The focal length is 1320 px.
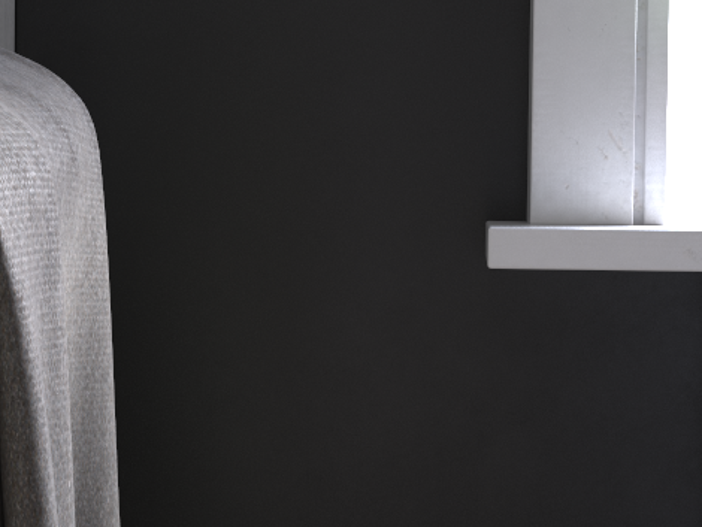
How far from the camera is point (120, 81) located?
2.46 metres

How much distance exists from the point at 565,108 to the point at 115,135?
822 mm

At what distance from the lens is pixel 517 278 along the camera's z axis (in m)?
2.42

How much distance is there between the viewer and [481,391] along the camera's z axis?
2438 mm

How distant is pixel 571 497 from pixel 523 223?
0.53 m

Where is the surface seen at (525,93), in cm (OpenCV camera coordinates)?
(32, -31, 240)

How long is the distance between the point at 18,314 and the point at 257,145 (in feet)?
4.39

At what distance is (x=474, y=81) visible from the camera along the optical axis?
2.40 metres

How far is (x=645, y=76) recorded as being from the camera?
2273 mm

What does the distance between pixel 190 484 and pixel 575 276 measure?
802 mm

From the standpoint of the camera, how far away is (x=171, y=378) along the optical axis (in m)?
2.49

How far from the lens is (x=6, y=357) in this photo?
1.14m

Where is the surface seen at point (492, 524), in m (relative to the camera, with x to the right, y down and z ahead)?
(0.26, 0.48, 2.45)

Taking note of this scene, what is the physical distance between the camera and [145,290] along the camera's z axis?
2480mm

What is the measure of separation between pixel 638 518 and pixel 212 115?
108cm

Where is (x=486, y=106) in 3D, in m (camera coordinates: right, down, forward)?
(0.25, -0.29, 2.40)

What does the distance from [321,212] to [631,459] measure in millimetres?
728

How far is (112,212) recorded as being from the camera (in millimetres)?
2475
